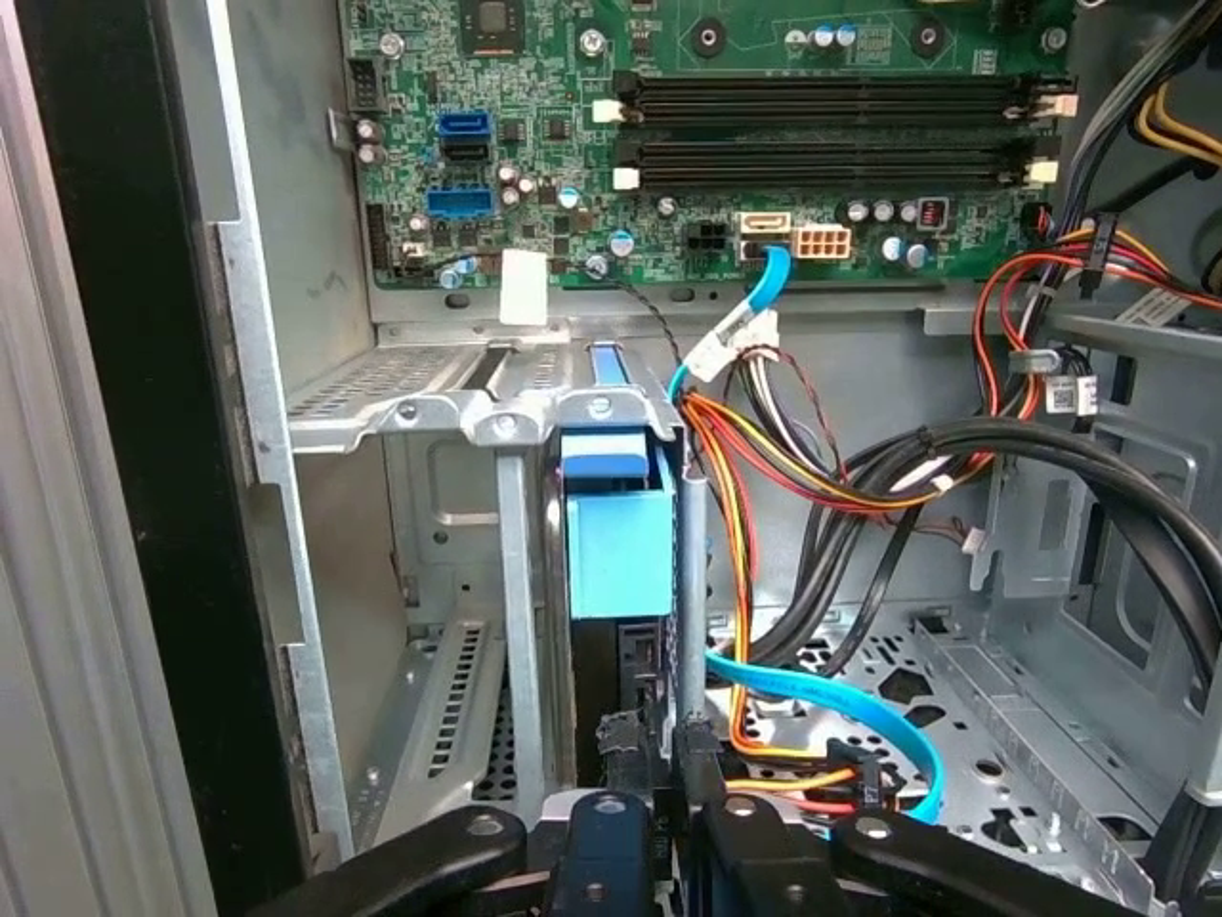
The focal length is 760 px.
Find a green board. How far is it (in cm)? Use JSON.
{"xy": [541, 86], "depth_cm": 25.7}
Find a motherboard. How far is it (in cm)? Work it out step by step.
Position in the image: (642, 142)
Edges: (354, 145), (1056, 145)
Apparent span = 1056 - 354 = 702 px
Physical span ~ 24.0 cm
Distance from the camera = focal length * physical span / apparent span = 760 * 24.0 / 702 = 26.0 cm
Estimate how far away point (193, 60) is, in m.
0.115
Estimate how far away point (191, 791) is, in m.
0.147
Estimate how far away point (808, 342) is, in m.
0.301
